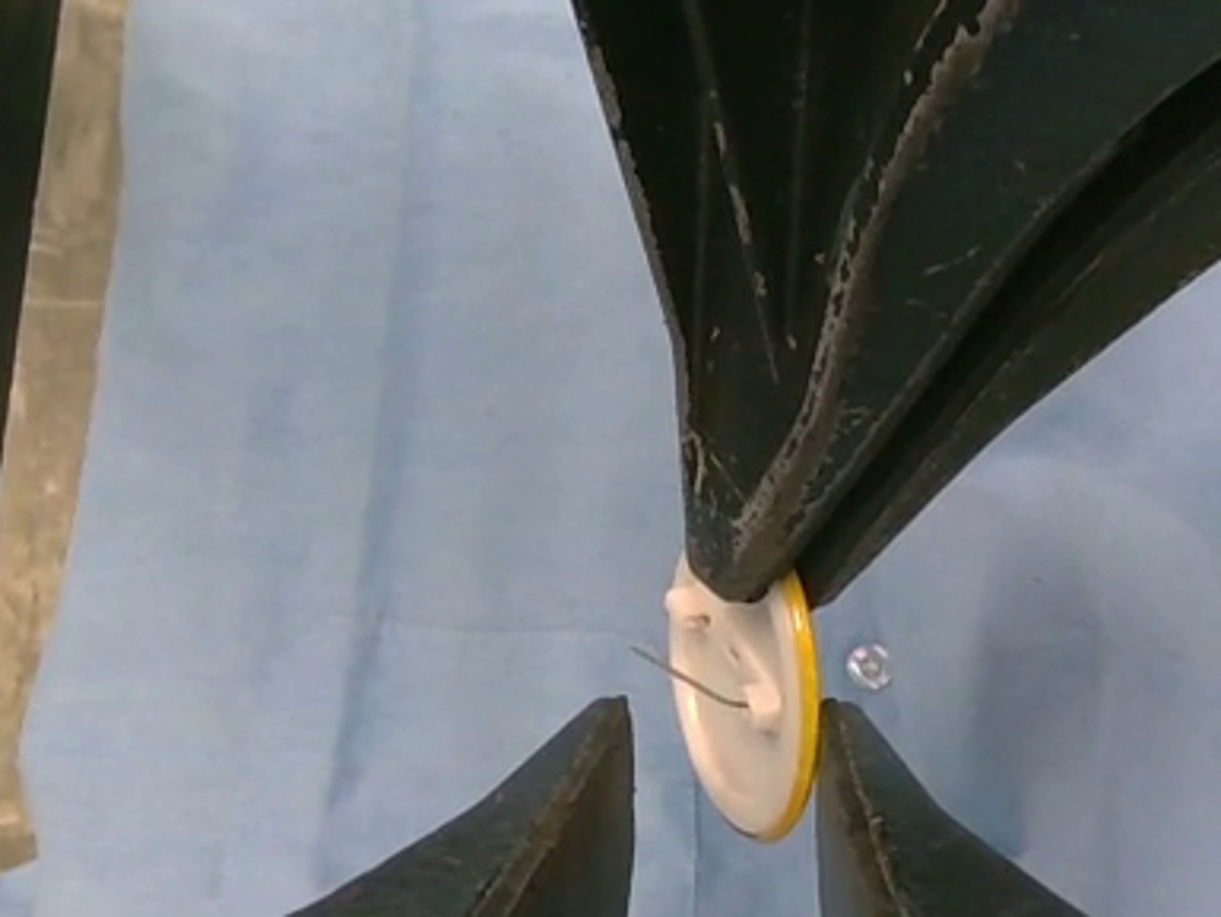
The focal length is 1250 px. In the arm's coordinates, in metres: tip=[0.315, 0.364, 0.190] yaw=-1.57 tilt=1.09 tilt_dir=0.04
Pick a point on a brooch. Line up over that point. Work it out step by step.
Brooch: at (746, 699)
Going straight down, the gripper lands at: (722, 733)
Gap right in the picture ≈ 0.003 m
Gap up in the picture ≈ 0.004 m
Picture right, in the arm's axes = (cos(yaw), sin(yaw)) = (cos(-1.57), sin(-1.57)) = (0.001, -1.000)
Picture up, in the arm's axes = (-sin(yaw), cos(yaw)) = (1.000, 0.001)
Move = gap right * picture right + gap up * picture up = 0.003 * (0.001, -1.000) + 0.004 * (1.000, 0.001) = (0.004, -0.003) m
Target = tip + move = (0.315, 0.364) + (0.004, -0.003) = (0.319, 0.361) m
Length of the move = sqrt(0.004^2 + (-0.003)^2) = 0.005 m
Lined up to begin with (within 0.02 m)? 0.005 < 0.02, so yes
